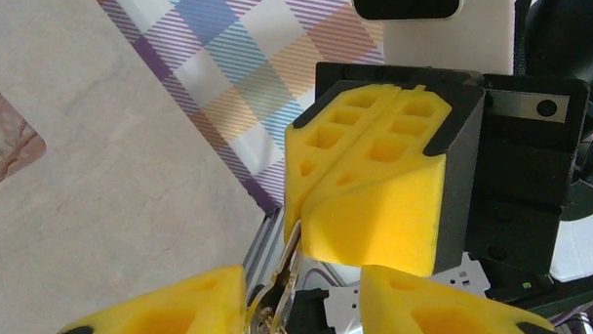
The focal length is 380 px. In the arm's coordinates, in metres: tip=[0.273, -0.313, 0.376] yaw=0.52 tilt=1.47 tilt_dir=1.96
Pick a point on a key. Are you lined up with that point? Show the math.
Key: pixel (286, 271)
Spot straight below the gripper: below the image
Gap right in the image ≈ -0.005 m
Gap up in the image ≈ 0.002 m
Image right, in the arm's axes = (cos(yaw), sin(yaw)) = (cos(0.52), sin(0.52)) = (0.868, 0.497)
Image up, in the arm's axes = (-sin(yaw), cos(yaw)) = (-0.497, 0.868)
Move = gap right * image right + gap up * image up = -0.005 * (0.868, 0.497) + 0.002 * (-0.497, 0.868) = (-0.005, -0.001) m
Goal = tip + move = (0.273, -0.313) + (-0.005, -0.001) = (0.268, -0.314) m
Length of the move = sqrt((-0.005)^2 + (-0.001)^2) = 0.005 m
Lined up (within 0.02 m)? 0.005 < 0.02, so yes
